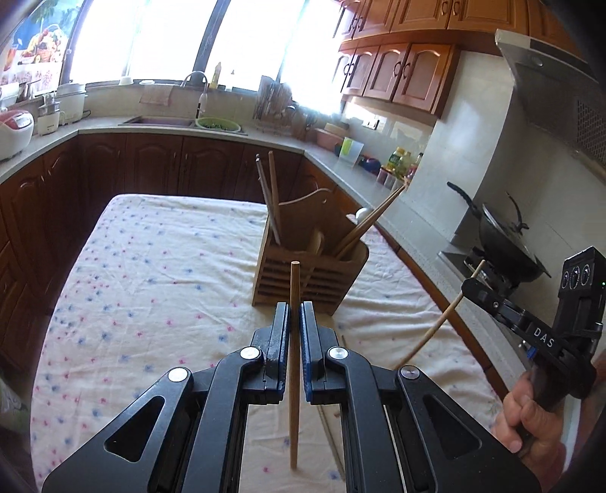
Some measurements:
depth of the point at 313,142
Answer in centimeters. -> Roughly 171.5 cm.
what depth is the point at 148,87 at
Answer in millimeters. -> About 1169 mm.
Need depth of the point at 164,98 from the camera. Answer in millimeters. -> It's 1268 mm away.
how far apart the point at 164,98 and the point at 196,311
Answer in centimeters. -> Estimated: 172.2 cm.
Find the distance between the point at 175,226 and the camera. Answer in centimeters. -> Close to 45.6 cm.
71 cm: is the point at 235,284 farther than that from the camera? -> No.
